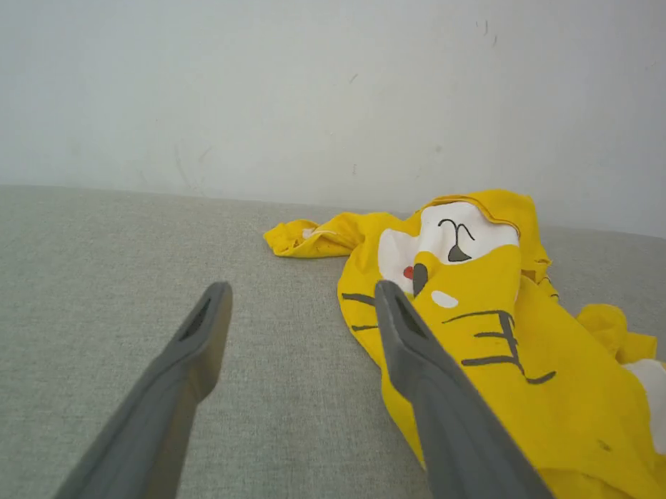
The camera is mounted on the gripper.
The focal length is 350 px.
Q1. Which of point <444, 175> and point <540, 439> is at the greater distance from the camera?
A1. point <444, 175>

Q2. Please determine whether point <237, 95> is closer to the camera than point <256, 449>. Yes or no?
A2. No

Q3. Quick one: depth of point <634, 193> in meters? Digits only.
A3. 0.653

